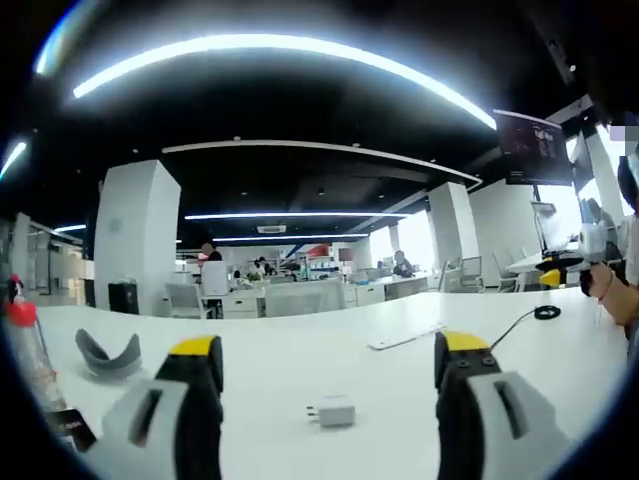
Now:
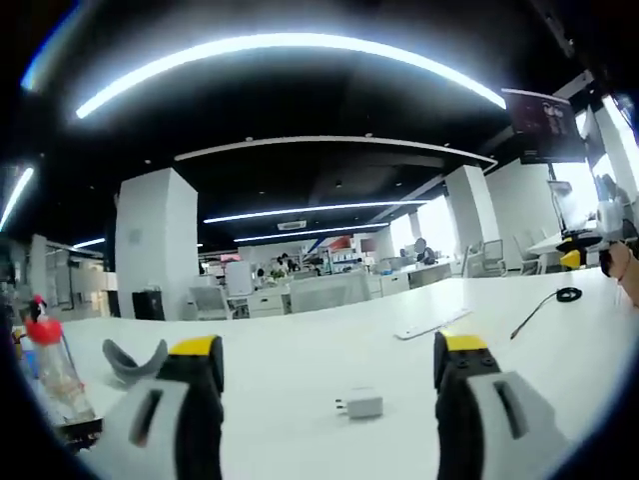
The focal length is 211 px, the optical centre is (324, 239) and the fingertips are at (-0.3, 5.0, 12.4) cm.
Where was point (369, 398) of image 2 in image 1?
[342, 406]
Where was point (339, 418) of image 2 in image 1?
[311, 425]
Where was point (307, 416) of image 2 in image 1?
[278, 421]
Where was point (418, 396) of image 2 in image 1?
[392, 405]
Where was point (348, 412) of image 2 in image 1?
[320, 420]
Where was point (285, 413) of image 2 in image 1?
[256, 417]
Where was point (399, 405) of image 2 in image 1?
[372, 414]
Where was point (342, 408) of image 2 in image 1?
[314, 415]
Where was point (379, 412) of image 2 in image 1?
[351, 421]
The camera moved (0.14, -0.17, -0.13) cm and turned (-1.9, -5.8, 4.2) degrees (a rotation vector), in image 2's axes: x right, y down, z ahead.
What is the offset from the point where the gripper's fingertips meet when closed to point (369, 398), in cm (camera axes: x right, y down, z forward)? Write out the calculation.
In image 1: (342, 406)
Lens distortion: too large to triangulate
Depth by eye ≈ 20.8 cm
Right of the camera ≈ 5.7 cm
Down from the camera ≈ 20.2 cm
From the fingertips = (right, down, depth) − fingertips = (5.7, 20.2, 20.8) − (-0.3, 5.0, 12.4) = (6.0, 15.2, 8.4) cm
Between the fingers? no
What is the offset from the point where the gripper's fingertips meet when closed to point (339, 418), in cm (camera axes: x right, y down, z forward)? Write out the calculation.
In image 1: (311, 425)
Lens distortion: too large to triangulate
Depth by eye ≈ 20.9 cm
Right of the camera ≈ 2.0 cm
Down from the camera ≈ 24.3 cm
From the fingertips = (right, down, depth) − fingertips = (2.0, 24.3, 20.9) − (-0.3, 5.0, 12.4) = (2.3, 19.3, 8.5) cm
Between the fingers? no
